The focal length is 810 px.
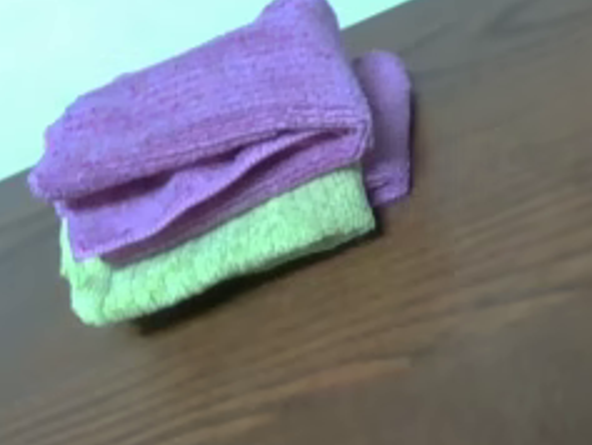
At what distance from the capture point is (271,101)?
14.84 inches

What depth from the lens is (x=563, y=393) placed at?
10.84 inches

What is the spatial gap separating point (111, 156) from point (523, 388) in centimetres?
20.9

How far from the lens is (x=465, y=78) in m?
0.479

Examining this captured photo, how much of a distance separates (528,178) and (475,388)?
12.3cm

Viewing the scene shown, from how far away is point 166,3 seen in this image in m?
0.622

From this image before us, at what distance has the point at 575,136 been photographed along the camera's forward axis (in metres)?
0.384

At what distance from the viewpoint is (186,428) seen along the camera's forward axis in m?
0.367

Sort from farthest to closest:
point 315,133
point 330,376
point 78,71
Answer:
point 78,71
point 315,133
point 330,376

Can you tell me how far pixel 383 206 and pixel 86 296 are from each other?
0.144 meters

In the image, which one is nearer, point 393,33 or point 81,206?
point 81,206

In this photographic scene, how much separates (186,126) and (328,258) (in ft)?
0.298

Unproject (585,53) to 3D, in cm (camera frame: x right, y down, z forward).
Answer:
(16.1, -9.6, 43.6)

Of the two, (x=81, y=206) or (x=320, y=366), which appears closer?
(x=320, y=366)

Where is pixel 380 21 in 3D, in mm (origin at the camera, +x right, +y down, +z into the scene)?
(63, -146, 600)

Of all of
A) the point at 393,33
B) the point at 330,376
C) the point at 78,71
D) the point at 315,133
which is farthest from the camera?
the point at 78,71

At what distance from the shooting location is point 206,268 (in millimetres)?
394

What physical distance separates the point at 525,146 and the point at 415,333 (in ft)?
0.402

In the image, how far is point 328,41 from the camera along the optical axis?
40.8 cm

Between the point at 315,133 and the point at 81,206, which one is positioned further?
the point at 81,206

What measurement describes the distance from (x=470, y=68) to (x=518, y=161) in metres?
0.111

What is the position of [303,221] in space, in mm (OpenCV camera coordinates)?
(5, 0, 388)

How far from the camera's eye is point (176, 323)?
43.1 cm
